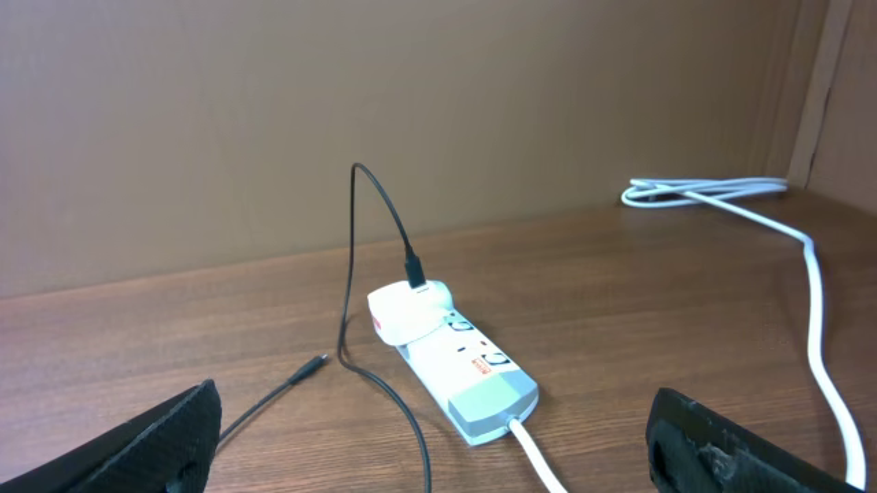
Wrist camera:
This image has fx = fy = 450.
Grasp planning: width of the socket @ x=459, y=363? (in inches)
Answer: 2.6 in or so.
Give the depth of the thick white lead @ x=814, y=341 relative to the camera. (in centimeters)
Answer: I'd estimate 33.7 cm.
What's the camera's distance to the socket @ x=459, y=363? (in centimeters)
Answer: Roughly 34.3 cm.
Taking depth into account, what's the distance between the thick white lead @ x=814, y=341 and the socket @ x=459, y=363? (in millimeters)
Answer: The distance is about 272 mm.
